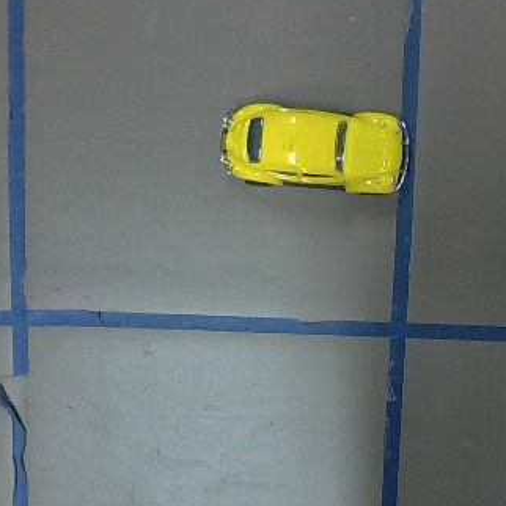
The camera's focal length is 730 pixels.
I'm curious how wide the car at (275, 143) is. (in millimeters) 43 mm
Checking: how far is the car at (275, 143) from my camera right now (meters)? 0.418 m
